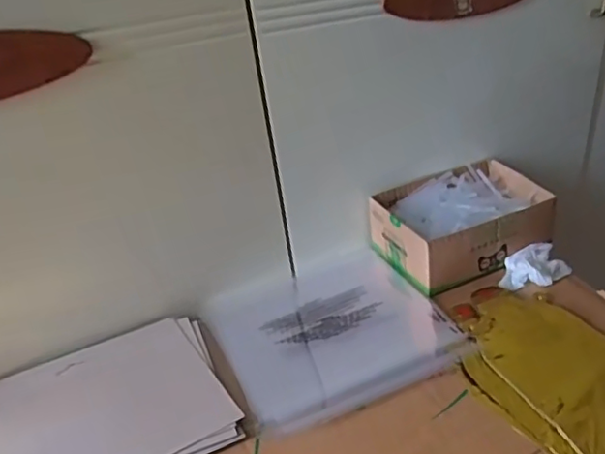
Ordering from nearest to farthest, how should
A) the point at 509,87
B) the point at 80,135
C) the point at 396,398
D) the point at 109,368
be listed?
the point at 396,398 → the point at 109,368 → the point at 80,135 → the point at 509,87

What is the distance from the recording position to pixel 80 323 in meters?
0.684

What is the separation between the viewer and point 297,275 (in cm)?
73.5

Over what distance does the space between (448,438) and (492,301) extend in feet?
0.602

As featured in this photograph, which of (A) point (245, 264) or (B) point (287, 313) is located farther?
(A) point (245, 264)

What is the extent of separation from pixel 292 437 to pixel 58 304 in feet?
0.970

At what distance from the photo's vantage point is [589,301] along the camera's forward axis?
60.9 cm

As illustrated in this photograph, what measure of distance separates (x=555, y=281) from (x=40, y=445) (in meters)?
0.516

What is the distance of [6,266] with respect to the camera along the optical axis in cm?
65.6

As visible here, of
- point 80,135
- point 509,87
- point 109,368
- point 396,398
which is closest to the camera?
point 396,398

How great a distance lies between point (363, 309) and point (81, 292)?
0.289 metres

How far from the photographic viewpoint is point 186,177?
0.740 m

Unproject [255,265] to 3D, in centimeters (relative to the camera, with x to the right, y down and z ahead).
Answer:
(-5.1, 4.7, 75.1)

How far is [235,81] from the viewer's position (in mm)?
735

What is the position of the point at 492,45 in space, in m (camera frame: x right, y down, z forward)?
(0.260, -0.248, 0.821)

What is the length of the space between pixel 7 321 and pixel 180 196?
20.8 centimetres

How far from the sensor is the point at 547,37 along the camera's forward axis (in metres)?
0.791

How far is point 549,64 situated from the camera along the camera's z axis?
80.8cm

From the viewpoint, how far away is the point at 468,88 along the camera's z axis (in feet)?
2.814

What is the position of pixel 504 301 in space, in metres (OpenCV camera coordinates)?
(0.214, 0.078, 0.617)

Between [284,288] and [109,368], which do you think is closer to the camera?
[109,368]

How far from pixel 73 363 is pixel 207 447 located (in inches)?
6.95

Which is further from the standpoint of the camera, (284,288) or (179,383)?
(284,288)
